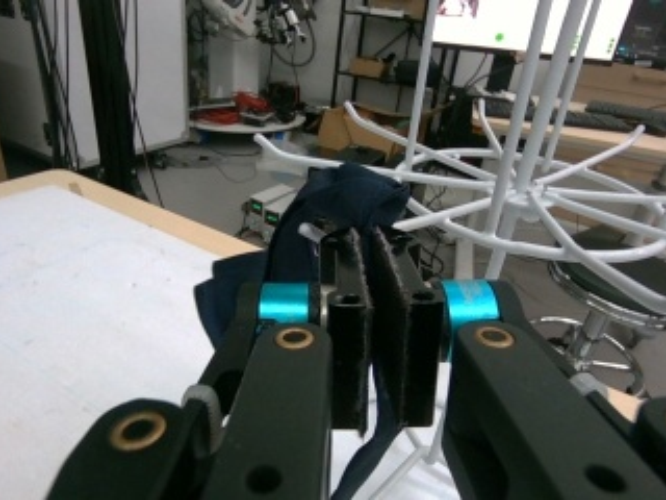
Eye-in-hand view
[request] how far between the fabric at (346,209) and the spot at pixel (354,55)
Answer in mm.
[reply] 3324mm.
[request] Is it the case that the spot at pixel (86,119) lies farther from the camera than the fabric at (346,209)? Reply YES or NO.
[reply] YES.
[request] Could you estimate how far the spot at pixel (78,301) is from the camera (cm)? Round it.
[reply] 40cm.
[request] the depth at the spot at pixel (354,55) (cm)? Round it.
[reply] 315cm.
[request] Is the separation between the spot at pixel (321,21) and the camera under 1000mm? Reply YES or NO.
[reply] NO.
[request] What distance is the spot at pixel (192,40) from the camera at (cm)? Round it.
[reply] 282cm.
